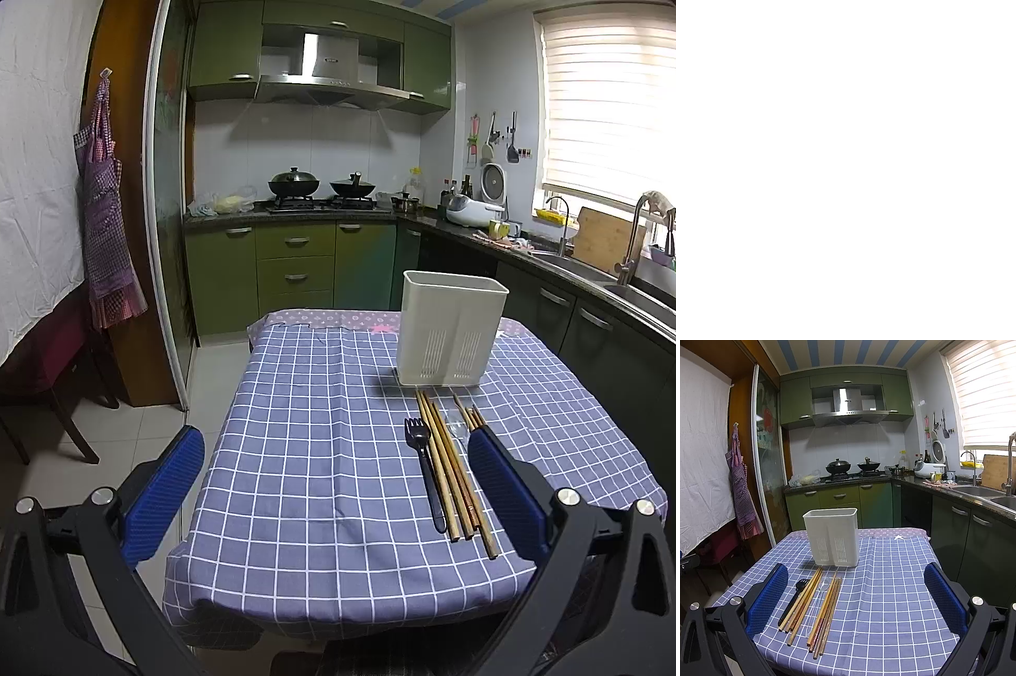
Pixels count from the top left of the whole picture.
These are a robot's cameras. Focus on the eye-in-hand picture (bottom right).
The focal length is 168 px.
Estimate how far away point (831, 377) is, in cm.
156.2
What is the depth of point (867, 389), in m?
1.824
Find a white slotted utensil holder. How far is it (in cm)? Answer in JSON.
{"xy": [833, 538], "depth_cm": 44.6}
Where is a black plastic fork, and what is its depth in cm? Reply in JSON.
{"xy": [800, 586], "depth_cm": 38.9}
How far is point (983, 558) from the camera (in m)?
0.633
